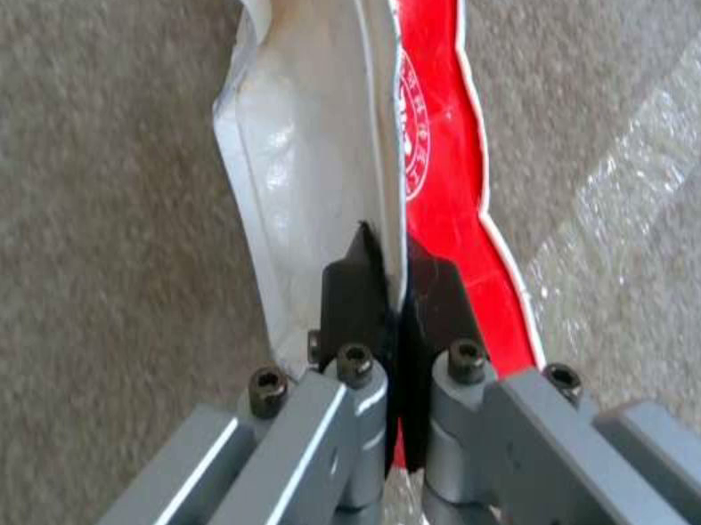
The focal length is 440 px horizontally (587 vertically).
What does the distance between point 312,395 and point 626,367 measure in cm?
18.4

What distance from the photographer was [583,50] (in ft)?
0.663

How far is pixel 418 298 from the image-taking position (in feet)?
0.345

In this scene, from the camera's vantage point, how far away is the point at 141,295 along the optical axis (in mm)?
127

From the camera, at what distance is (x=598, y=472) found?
0.208ft

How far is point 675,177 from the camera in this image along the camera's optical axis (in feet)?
0.730

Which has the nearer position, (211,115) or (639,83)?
(211,115)

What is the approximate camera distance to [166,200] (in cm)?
13.1

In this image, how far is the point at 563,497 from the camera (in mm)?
67

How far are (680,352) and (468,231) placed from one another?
0.448 feet

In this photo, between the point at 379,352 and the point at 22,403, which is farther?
the point at 22,403

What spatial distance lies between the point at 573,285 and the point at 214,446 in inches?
6.72

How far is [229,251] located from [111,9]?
6.5cm

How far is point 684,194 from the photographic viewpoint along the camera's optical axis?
0.225 meters

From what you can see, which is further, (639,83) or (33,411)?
(639,83)

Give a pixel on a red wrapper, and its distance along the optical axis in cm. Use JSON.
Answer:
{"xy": [440, 137], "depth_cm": 16.3}

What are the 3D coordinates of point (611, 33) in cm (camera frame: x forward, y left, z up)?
(21.0, -12.6, 8.4)

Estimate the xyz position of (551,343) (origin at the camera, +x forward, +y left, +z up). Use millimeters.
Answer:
(186, -86, -26)
